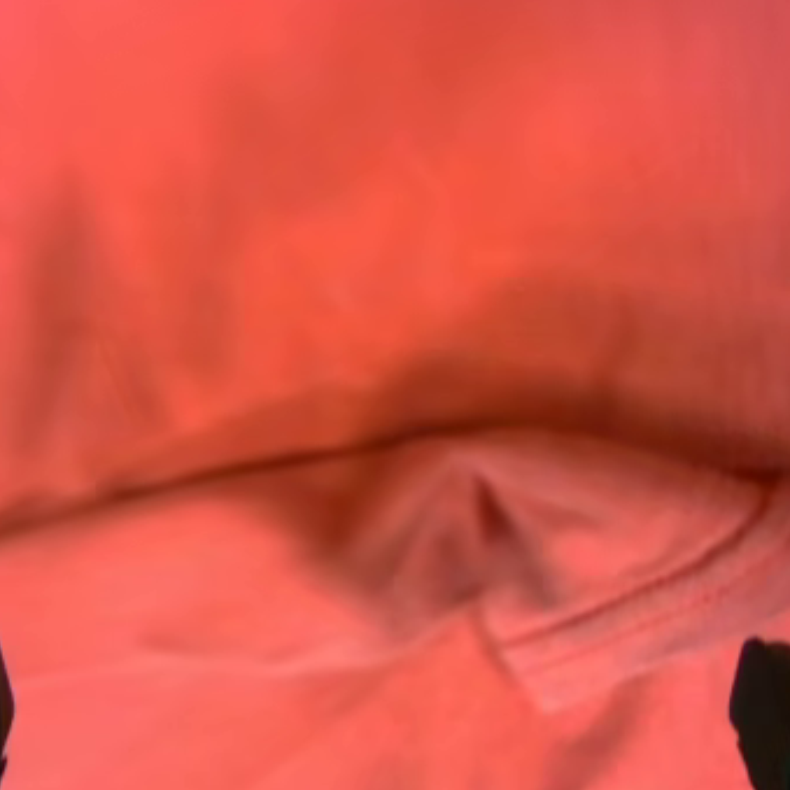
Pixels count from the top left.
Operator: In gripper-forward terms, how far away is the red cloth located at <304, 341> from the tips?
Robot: about 7.5 centimetres
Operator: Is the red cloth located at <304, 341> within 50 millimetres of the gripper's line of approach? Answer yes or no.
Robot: yes
